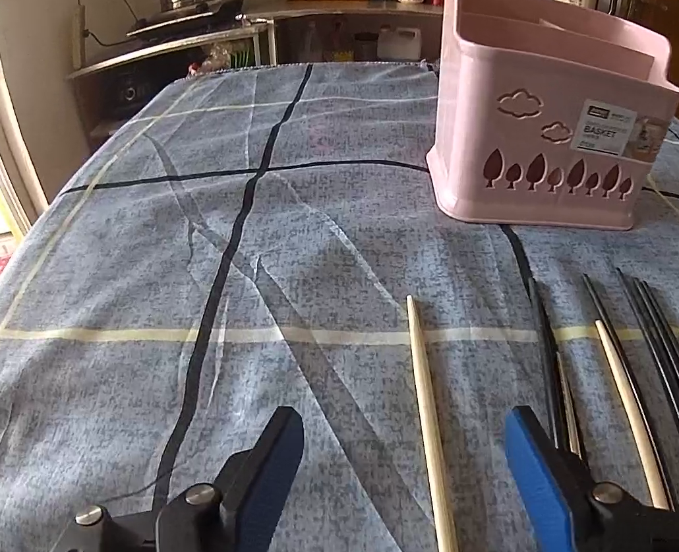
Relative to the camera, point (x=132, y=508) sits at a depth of 125 mm.
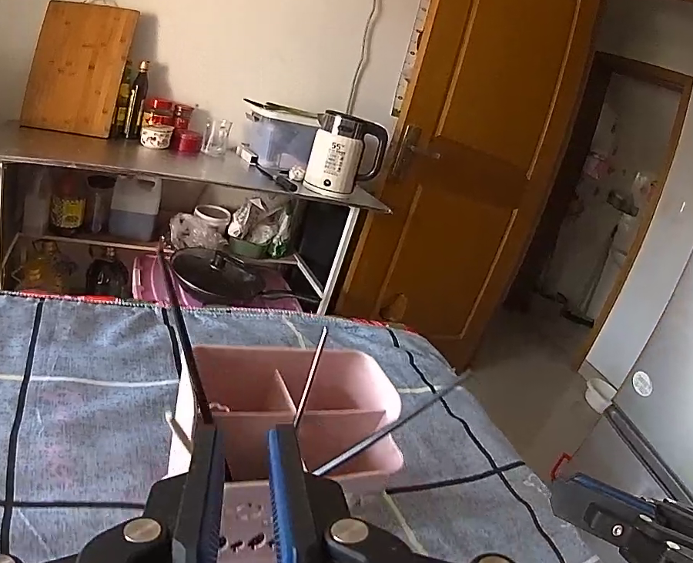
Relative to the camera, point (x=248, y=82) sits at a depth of 1535 mm.
